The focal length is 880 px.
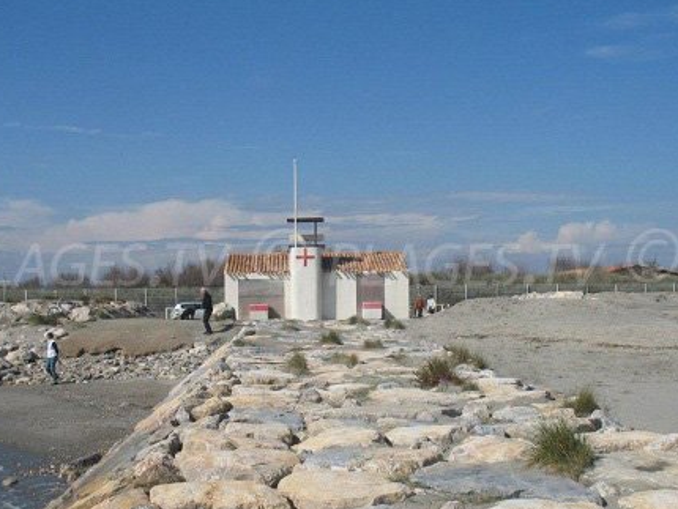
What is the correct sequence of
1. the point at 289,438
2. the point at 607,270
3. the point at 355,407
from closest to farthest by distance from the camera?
the point at 289,438
the point at 355,407
the point at 607,270

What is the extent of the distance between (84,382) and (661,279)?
1565 inches

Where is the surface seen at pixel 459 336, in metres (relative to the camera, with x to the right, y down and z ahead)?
(2.61, 1.78, 19.08)

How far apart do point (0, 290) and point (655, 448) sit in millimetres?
45176

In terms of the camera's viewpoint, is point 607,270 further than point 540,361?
Yes

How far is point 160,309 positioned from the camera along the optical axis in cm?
3896

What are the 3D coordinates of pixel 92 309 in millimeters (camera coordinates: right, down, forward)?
(-8859, 1987, 31523)

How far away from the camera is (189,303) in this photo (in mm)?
34982

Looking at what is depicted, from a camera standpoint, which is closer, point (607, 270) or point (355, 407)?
point (355, 407)

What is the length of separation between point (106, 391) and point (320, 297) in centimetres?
962

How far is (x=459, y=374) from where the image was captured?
926 cm

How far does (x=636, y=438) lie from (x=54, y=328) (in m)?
23.9

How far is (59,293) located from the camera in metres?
44.1

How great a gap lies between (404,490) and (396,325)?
1739cm

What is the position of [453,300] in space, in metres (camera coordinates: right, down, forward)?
(5.04, 2.03, 39.03)

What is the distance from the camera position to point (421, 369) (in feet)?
29.8

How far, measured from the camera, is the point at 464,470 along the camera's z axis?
15.7 ft

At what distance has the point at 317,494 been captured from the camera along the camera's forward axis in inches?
166

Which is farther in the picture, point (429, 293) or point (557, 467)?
point (429, 293)

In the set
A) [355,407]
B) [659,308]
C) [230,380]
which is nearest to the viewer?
[355,407]

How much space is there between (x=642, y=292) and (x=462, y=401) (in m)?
39.9

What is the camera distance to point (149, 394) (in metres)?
17.5

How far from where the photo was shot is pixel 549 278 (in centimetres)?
5176
